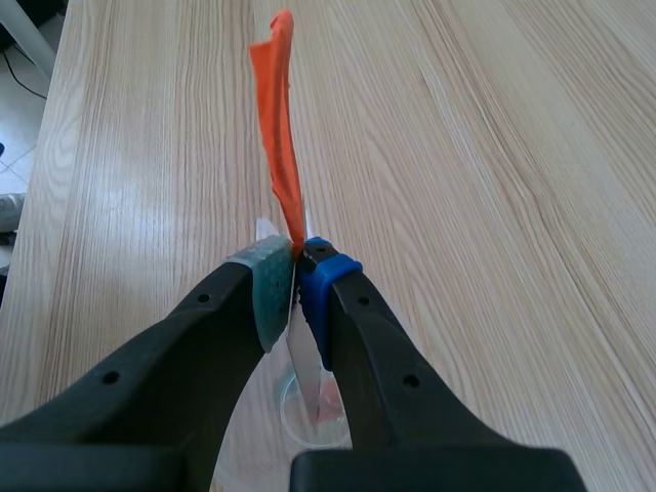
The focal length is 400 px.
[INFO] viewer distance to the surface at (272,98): 10.8 centimetres
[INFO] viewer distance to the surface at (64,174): 32.1 centimetres
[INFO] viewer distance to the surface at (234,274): 9.8 centimetres
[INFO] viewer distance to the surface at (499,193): 29.5 centimetres
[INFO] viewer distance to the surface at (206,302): 8.6 centimetres
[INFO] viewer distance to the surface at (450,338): 24.7 centimetres
